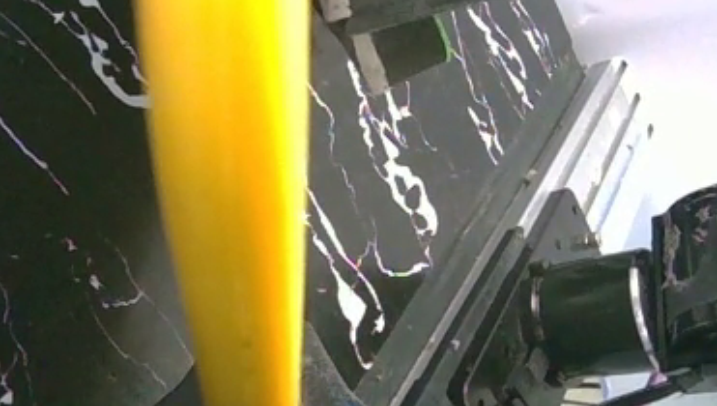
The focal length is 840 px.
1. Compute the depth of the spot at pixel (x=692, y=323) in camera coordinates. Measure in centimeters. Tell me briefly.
About 37.4 cm from the camera.
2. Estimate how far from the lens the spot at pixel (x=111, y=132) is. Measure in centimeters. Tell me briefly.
Somewhere near 26.1 cm.
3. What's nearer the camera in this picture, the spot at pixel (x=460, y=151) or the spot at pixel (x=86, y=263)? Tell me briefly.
Closer: the spot at pixel (x=86, y=263)
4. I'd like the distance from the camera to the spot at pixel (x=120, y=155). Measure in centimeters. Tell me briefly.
Around 26.2 cm.
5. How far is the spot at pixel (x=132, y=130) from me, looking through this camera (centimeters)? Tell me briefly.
26.9 cm.
